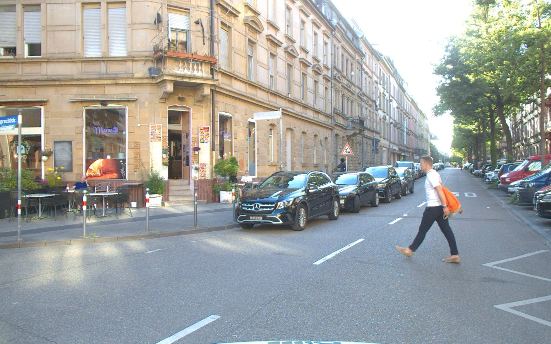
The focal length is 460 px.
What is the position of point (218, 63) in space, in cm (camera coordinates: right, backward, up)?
(-243, -1825, 396)

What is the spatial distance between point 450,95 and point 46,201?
25277 mm

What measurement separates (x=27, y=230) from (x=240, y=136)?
11.3m

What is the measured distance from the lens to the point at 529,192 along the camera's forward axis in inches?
667

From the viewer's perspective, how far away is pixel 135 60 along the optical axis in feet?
58.9

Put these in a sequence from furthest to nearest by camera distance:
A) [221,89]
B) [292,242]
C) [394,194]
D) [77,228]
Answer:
[394,194]
[221,89]
[77,228]
[292,242]

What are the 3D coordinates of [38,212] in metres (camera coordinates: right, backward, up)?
(-7.39, -14.18, -1.27)

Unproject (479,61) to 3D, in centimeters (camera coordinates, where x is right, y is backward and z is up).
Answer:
(835, -1941, 431)

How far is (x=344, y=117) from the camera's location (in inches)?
1658

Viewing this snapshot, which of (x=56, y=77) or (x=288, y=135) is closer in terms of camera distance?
(x=56, y=77)

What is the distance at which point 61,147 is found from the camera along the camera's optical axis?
18164 mm

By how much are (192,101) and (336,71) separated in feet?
74.2

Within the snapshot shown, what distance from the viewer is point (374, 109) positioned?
57.8 meters

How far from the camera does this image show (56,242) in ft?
34.1

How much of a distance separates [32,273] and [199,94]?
1223 centimetres

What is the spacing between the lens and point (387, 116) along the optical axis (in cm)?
6908

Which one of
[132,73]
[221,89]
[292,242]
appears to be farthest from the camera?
[221,89]

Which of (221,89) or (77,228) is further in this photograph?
(221,89)

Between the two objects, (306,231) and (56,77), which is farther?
(56,77)

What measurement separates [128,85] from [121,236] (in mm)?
8674

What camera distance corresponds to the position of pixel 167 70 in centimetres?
1740

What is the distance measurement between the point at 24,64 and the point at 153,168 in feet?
21.3

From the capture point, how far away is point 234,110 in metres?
21.6
